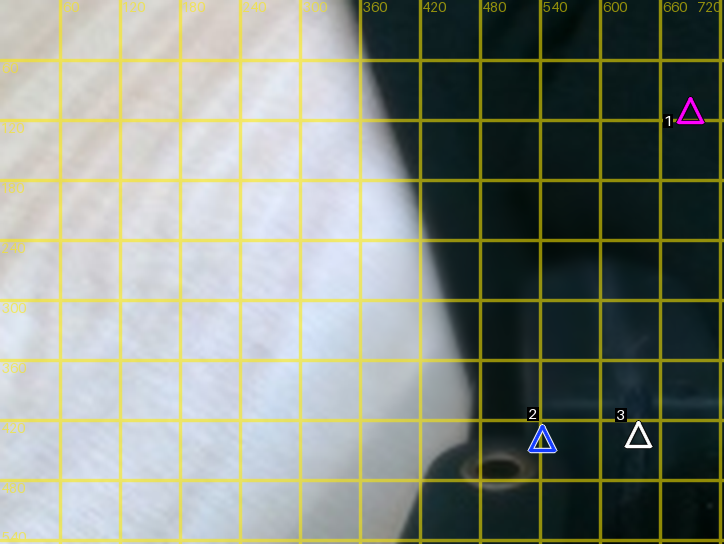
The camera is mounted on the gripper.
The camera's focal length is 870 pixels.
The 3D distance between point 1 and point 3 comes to 5.7 cm.
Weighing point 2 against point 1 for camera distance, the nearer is point 2.
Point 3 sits 7.8 cm from the camera.
